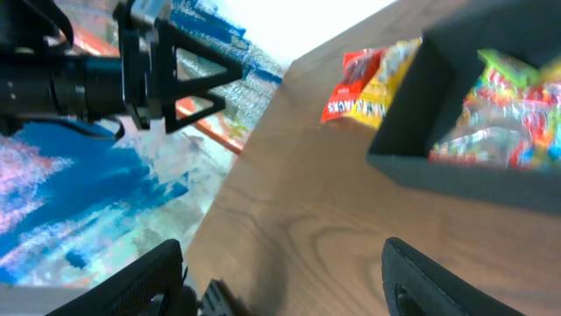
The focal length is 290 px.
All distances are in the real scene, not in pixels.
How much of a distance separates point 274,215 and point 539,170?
0.451 m

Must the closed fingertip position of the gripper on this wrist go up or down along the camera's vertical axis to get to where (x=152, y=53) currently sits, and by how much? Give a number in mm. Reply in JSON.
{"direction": "up", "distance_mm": 115}

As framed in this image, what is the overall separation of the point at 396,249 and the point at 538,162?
230 millimetres

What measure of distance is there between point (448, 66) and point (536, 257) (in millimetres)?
246

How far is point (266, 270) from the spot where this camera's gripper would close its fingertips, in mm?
435

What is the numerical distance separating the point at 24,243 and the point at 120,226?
0.228 meters

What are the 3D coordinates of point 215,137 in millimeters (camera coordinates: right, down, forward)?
(-222, -69, 1009)

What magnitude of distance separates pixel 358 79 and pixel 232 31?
66.5 centimetres

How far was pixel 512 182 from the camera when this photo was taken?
0.204 meters

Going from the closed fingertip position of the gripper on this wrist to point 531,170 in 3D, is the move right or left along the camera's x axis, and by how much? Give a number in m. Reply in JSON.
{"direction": "right", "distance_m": 0.162}

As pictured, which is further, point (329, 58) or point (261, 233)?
point (329, 58)

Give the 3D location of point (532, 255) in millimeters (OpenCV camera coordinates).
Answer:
(198, 77, 219)

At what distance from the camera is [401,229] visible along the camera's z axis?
12.75 inches

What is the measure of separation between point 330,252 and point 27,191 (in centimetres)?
82.6

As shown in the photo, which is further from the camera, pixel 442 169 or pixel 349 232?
pixel 349 232

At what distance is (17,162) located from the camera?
2.429 feet

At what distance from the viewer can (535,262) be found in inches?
8.49

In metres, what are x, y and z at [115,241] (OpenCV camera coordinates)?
(-0.496, 0.259, 0.860)

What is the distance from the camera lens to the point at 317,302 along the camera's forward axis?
1.208ft

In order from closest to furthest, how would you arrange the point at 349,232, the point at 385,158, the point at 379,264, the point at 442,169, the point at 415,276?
the point at 415,276 < the point at 442,169 < the point at 385,158 < the point at 379,264 < the point at 349,232

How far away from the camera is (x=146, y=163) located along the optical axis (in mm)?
902

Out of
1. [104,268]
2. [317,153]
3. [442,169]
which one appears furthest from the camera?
[104,268]

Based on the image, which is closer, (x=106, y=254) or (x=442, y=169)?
(x=442, y=169)

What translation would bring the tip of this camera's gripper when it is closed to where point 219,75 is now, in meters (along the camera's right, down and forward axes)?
(-0.051, -0.105, 0.154)

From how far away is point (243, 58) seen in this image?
1.051 metres

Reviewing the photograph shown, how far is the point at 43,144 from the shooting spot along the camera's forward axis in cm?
76.8

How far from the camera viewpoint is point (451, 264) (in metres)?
0.262
